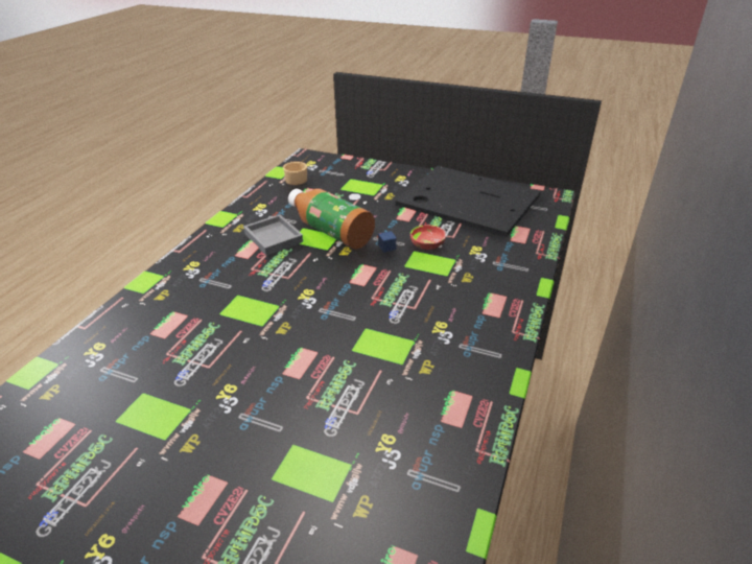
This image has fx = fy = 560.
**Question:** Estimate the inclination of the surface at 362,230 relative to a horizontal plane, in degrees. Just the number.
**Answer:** 90

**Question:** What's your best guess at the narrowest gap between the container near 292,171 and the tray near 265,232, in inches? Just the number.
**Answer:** 6

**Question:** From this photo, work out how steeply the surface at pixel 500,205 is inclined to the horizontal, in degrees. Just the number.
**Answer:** 0

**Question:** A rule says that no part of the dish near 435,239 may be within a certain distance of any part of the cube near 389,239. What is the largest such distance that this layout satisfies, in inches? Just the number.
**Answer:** 1

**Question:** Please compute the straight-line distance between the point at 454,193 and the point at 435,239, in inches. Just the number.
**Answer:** 6

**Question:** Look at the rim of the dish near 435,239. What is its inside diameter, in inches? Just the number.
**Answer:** 2

